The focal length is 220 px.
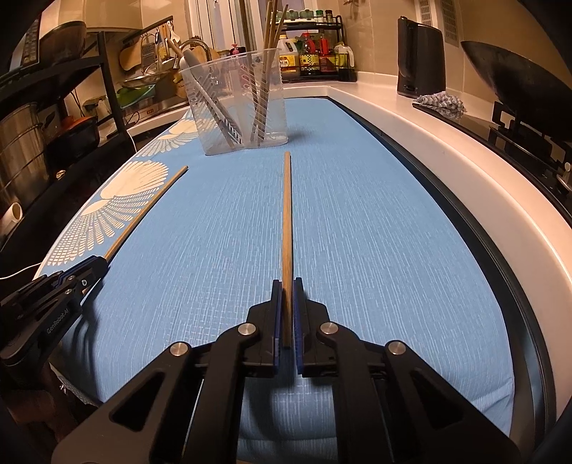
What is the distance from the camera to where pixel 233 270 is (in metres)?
0.147

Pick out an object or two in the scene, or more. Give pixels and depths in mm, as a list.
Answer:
- paler wooden chopstick (286,221): 180 mm

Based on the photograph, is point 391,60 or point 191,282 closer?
point 191,282

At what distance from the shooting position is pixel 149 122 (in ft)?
2.184

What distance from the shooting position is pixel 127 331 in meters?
0.112

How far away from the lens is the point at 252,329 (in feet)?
0.253

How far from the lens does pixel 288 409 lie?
7.9 cm

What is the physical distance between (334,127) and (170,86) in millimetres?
1221

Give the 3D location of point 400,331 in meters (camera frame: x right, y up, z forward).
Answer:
(0.064, -0.055, 0.102)

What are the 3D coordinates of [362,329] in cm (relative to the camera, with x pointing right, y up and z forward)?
(4.2, -5.3, 10.7)

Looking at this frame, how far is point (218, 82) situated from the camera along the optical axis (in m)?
0.254

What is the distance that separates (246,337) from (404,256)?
0.122m

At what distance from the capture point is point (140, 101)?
88.4 centimetres

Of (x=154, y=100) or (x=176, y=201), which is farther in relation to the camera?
(x=154, y=100)

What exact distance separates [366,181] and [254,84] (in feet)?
0.690

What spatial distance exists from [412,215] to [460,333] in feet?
0.367

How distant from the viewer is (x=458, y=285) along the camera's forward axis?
0.375ft

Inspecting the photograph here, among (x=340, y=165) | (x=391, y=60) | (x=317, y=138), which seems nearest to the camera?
(x=340, y=165)
